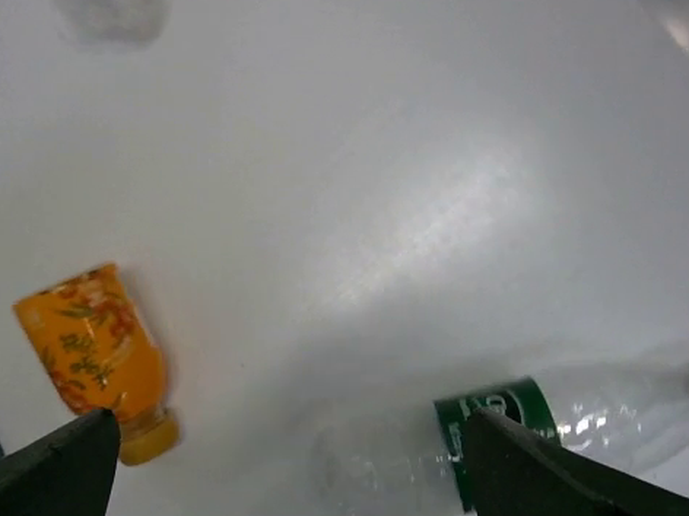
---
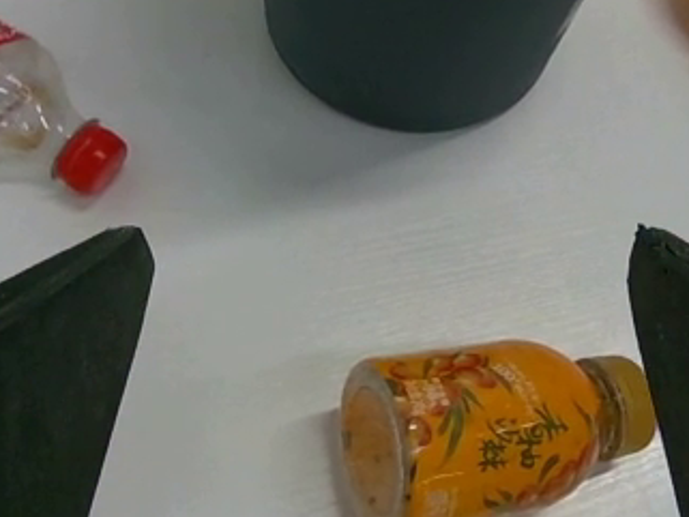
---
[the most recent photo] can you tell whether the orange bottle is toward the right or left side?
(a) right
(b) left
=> a
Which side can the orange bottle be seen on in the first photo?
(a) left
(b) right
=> a
